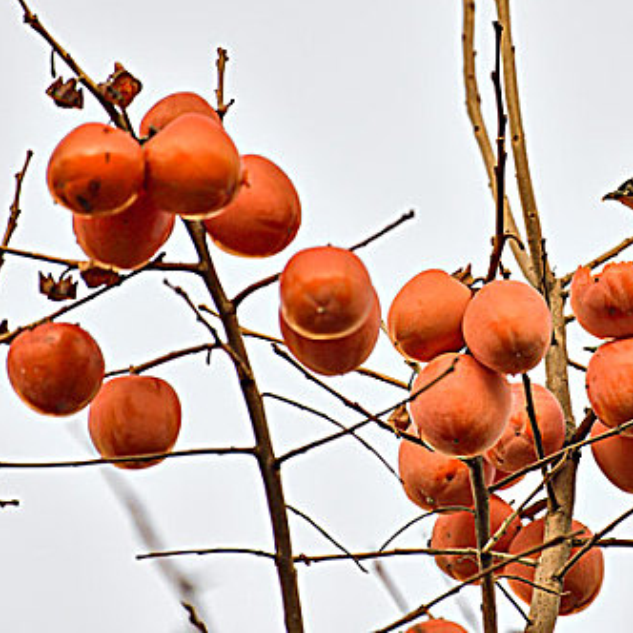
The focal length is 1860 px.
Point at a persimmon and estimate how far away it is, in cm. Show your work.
Location: (460, 405)
Edge pixels: (433, 361), (487, 449)
Size in the image = √((487 - 433)² + (449 - 361)²) = 103 px
Actual size ≈ 6.9 cm
Distance from the camera = focal length · actual size / size in the image = 1860 · 6.9 / 103 = 124.6 cm
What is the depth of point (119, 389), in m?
1.252
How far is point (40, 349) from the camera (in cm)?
122.6
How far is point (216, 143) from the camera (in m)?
1.166
